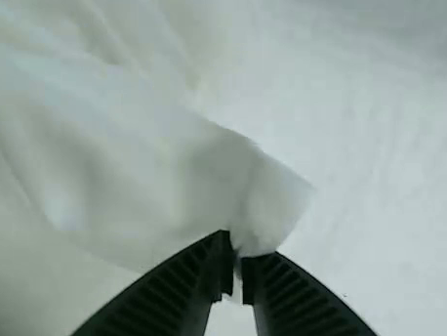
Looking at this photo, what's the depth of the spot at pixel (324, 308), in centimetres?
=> approximately 9.8 cm
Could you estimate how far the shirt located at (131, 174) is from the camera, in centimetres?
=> approximately 16.9 cm
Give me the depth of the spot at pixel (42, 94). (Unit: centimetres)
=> approximately 16.2 cm
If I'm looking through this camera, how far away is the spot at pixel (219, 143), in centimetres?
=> approximately 16.5 cm
